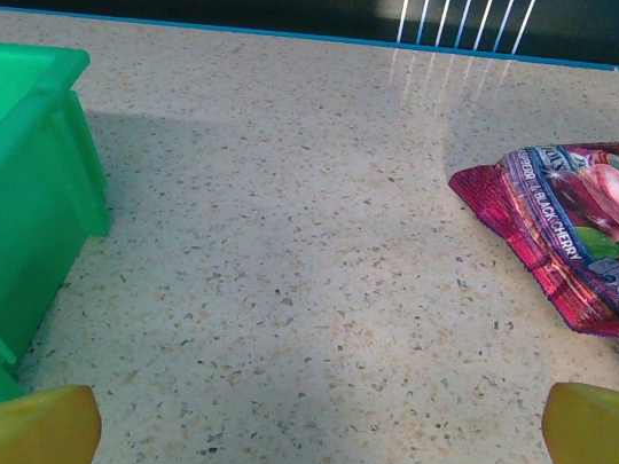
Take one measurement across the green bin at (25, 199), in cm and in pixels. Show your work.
True size ≈ 12.3 cm
Opposite edges: (26, 46), (26, 348)
Size in the image = 348 - 46 = 302 px
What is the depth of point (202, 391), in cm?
17.2
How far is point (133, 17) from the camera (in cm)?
42.6
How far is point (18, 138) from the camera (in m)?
0.147
